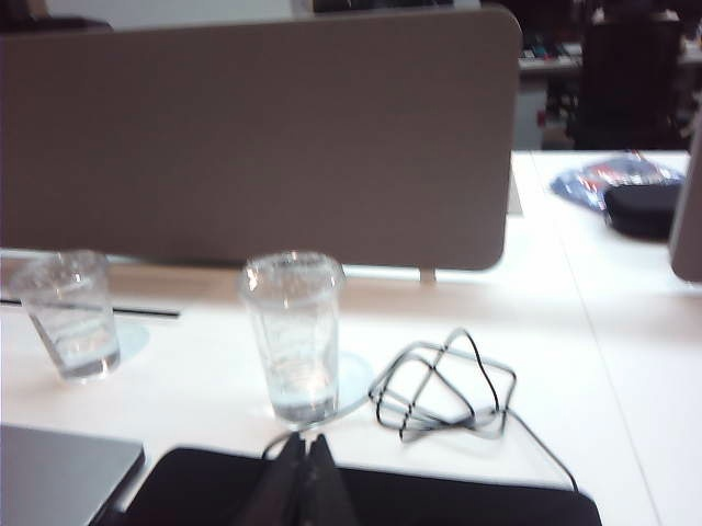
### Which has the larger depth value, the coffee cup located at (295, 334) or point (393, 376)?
It's point (393, 376).

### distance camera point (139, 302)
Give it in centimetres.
About 71.5 cm.

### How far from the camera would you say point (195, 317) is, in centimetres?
I'd estimate 67.3 cm.

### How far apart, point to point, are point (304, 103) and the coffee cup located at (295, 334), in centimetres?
~33.6 cm

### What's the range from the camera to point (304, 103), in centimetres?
About 63.1 cm.

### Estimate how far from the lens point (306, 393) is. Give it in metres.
Estimated at 0.462 m.

